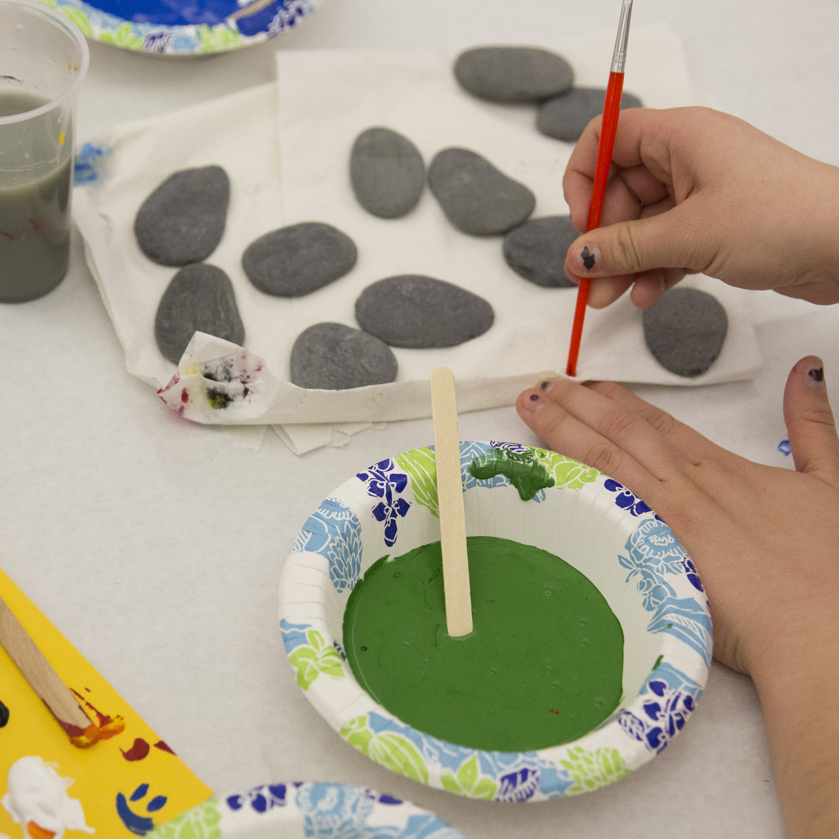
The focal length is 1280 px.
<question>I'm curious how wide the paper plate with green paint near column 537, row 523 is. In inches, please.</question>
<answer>about 6.1 in</answer>
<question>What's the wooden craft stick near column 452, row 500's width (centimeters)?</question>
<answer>about 0.8 cm</answer>
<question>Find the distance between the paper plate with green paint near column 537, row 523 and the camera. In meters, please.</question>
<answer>about 0.493 m</answer>
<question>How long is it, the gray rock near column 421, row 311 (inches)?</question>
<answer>about 2.5 in</answer>
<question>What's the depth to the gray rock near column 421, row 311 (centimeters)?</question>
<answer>about 58.3 cm</answer>
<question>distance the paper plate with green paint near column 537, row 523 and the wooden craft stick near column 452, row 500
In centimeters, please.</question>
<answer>about 4.0 cm</answer>
